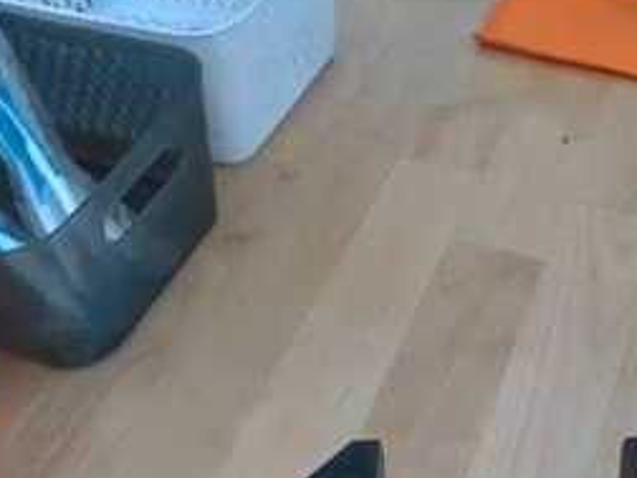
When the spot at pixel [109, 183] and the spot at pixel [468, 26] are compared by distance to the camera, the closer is the spot at pixel [109, 183].
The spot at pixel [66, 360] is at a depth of 37 cm.
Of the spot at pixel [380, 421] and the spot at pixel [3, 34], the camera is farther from the spot at pixel [3, 34].
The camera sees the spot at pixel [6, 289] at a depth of 33 cm.
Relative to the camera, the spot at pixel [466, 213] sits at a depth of 41 cm.
